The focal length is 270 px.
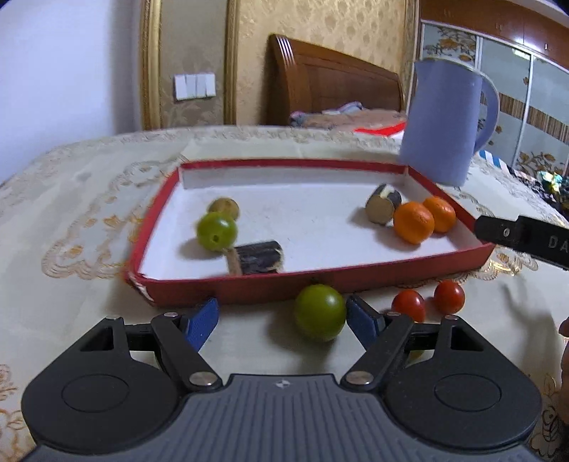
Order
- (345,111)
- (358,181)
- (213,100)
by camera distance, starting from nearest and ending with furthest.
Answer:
(358,181) → (213,100) → (345,111)

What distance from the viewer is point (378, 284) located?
190 millimetres

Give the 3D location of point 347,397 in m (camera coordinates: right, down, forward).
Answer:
(0.015, 0.038, 0.053)

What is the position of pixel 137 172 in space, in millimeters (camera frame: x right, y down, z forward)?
(-224, -100, 362)

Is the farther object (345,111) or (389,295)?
(345,111)

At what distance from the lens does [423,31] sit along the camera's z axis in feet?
7.593

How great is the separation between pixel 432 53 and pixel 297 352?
3.858 meters

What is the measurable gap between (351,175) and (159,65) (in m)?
0.790

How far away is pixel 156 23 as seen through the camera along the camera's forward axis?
585mm

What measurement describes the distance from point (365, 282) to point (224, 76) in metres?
1.030

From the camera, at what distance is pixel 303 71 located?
114.8 cm

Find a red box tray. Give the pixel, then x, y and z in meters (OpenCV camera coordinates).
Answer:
[356,278], at (0.051, 0.028, 0.176)

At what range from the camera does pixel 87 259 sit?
0.647ft

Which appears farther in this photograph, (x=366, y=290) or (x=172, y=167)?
(x=172, y=167)

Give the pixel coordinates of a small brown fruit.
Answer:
[224, 207]

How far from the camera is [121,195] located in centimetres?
29.9

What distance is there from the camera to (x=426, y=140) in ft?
1.320

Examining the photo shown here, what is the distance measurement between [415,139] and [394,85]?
2.185 metres

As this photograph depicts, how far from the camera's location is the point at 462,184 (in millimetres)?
423

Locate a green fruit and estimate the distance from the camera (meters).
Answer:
(216, 230), 0.203 meters
